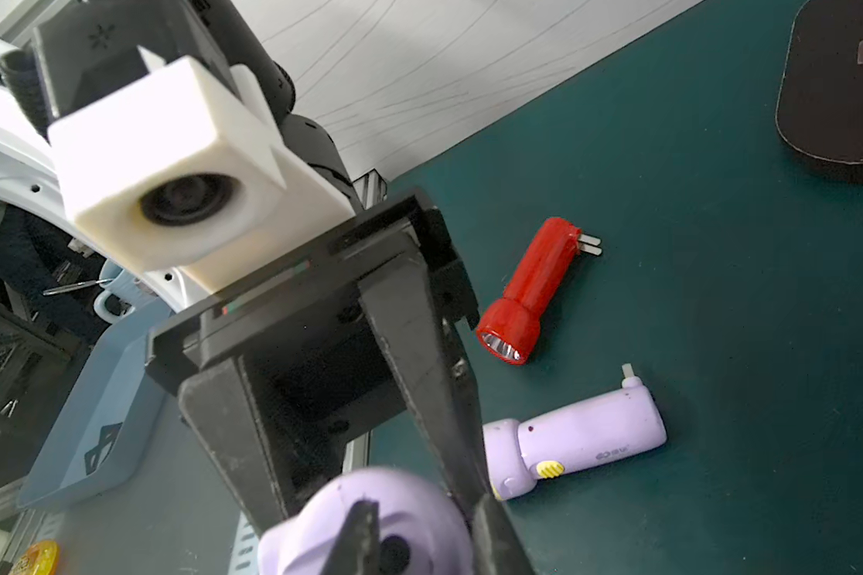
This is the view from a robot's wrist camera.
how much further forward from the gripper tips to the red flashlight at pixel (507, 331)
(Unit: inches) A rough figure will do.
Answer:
11 in
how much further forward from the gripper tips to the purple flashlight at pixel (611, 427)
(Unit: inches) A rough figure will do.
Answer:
7 in
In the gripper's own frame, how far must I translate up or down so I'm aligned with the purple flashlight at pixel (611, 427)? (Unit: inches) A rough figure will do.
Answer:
down 6 in
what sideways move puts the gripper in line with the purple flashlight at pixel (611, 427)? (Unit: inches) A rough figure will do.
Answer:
right 5 in
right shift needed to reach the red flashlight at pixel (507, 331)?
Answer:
yes
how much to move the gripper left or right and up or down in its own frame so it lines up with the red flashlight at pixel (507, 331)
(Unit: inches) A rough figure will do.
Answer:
right 3 in, down 6 in
